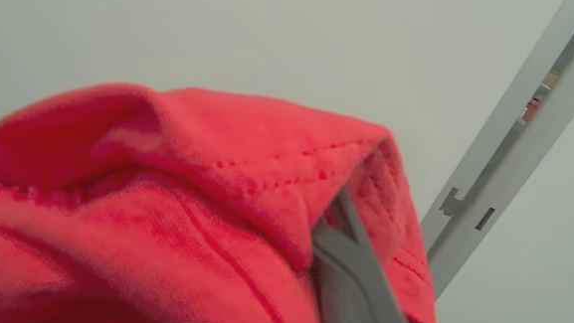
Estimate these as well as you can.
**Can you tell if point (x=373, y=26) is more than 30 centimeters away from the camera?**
Yes.

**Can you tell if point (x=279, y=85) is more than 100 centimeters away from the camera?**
No.

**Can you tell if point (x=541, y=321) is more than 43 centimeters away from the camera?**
Yes.

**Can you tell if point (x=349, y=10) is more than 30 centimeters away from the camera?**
Yes.

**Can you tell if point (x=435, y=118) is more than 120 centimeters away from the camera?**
No.

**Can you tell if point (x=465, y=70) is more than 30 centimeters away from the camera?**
Yes.

